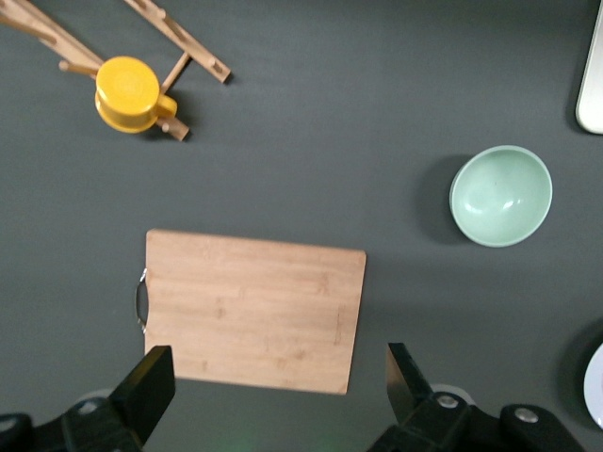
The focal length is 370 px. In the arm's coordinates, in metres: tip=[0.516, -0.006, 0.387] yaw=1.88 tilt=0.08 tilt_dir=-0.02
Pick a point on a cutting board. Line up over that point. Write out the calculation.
Cutting board: at (256, 313)
Going straight down, the gripper lands at: (304, 227)
Offset right in the picture ≈ -0.078 m
Offset up in the picture ≈ -0.132 m
Picture right, in the arm's axes = (cos(yaw), sin(yaw)) = (cos(1.88), sin(1.88)) = (-0.304, 0.953)
Picture up, in the arm's axes = (-sin(yaw), cos(yaw)) = (-0.953, -0.304)
Move = offset right × picture right + offset up × picture up = -0.078 × (-0.304, 0.953) + (-0.132) × (-0.953, -0.304) = (0.150, -0.034) m
New position = tip + move = (0.516, -0.006) + (0.150, -0.034) = (0.666, -0.040) m
Length of the move = √(0.150² + (-0.034)²) = 0.154 m
Already lined up (within 0.02 m)? 0.154 ≥ 0.02, so no
